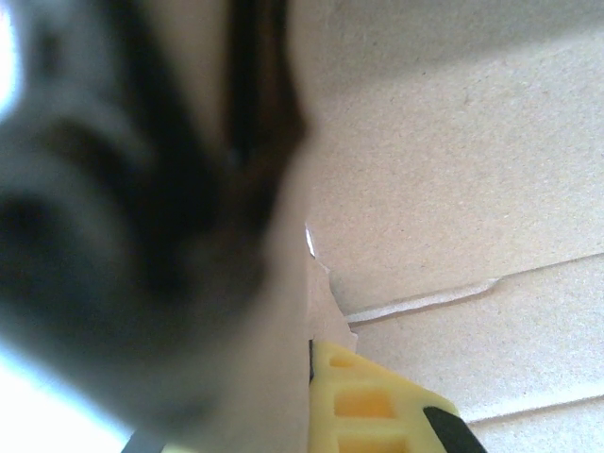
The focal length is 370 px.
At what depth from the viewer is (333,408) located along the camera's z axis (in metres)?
0.064

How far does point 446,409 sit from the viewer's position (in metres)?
0.061

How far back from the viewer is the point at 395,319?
0.150 meters

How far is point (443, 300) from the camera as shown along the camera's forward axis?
15.0 cm

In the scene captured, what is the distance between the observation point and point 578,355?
14.1 centimetres

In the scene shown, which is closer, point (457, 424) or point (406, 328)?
point (457, 424)

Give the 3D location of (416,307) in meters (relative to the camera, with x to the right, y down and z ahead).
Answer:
(0.049, 0.032, 0.150)

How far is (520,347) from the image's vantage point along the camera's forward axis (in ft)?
0.471

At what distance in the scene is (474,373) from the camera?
0.142 m

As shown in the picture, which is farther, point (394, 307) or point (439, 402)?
point (394, 307)

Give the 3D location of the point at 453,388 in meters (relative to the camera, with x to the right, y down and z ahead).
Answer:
(0.060, 0.062, 0.141)

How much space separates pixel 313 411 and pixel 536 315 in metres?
0.125

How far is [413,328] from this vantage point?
0.147 m

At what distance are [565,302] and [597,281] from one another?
0.053ft

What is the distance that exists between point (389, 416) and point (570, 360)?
119mm

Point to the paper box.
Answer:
(453,189)
